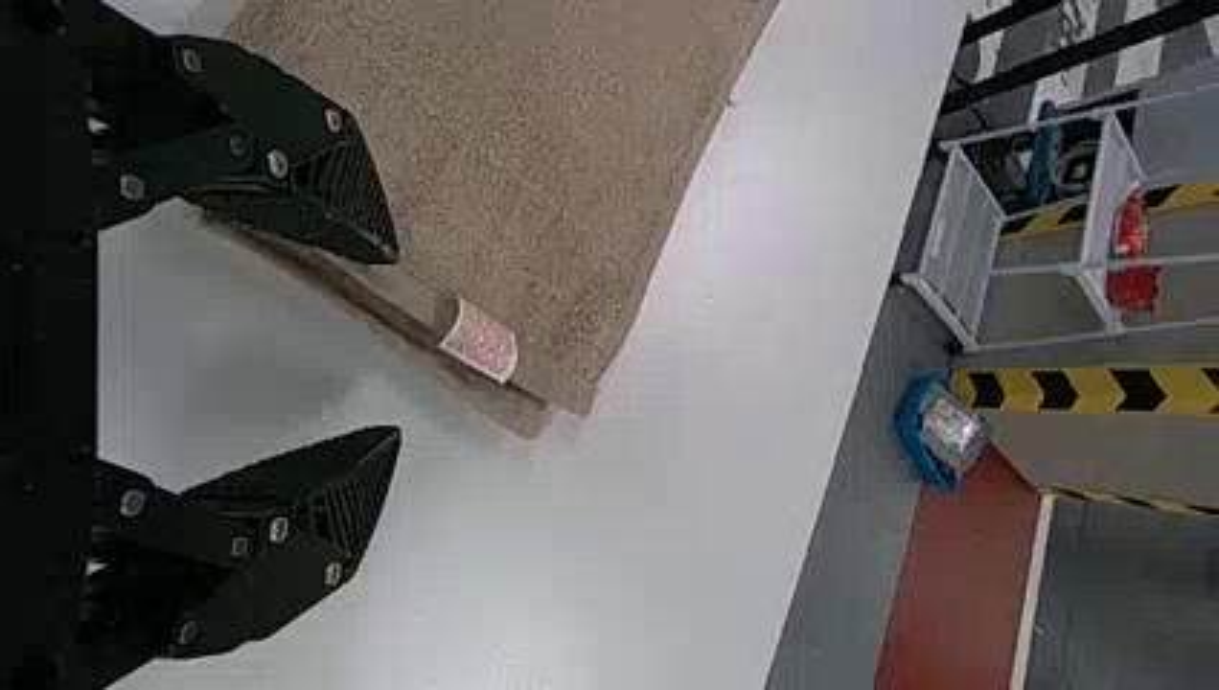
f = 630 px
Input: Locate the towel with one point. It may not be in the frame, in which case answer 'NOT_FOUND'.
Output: (533, 159)
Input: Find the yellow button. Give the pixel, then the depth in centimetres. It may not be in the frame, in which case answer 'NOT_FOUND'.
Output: NOT_FOUND
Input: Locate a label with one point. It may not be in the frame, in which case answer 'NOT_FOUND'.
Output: (478, 340)
